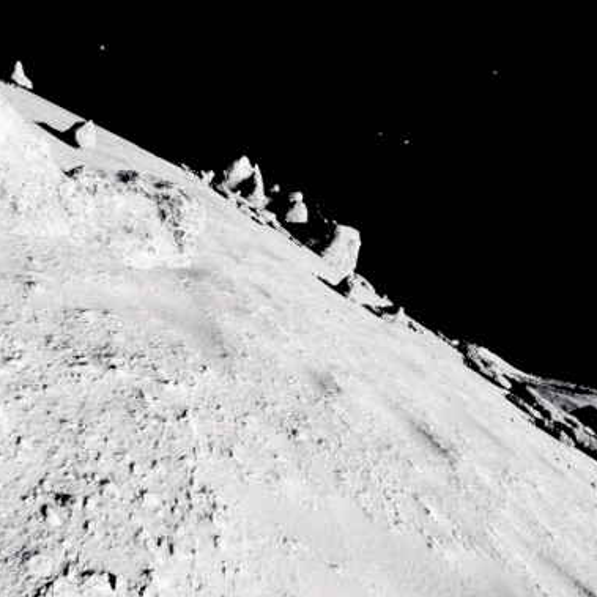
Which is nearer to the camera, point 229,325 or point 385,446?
point 385,446

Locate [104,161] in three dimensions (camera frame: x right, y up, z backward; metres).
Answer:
(-3.95, 2.79, -9.58)

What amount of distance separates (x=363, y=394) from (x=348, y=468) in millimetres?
1806

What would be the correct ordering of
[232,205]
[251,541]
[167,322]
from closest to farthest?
[251,541], [167,322], [232,205]

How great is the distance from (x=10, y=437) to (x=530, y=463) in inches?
238

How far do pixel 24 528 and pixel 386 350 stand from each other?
6983 millimetres

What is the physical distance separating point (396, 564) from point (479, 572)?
26.8 inches

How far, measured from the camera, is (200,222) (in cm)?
551

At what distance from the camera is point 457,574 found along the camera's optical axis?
2.77m

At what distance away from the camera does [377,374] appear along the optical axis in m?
6.17

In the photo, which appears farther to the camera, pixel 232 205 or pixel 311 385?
pixel 232 205

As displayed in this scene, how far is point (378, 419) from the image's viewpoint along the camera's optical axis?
4.49 meters

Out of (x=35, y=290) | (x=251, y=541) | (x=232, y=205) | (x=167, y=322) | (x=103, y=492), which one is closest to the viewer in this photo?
(x=103, y=492)

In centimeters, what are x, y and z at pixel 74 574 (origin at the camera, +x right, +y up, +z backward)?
(-64, -77, -145)

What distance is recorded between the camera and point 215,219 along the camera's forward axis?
35.6 feet

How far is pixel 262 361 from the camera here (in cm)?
418

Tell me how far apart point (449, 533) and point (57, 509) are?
2333 mm

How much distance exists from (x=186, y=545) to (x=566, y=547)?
3.42m

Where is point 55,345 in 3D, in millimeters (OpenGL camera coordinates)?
(-1265, -240, -2513)

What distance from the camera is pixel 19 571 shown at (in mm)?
1354

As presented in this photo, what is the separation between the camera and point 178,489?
204 cm

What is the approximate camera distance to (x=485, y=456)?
213 inches
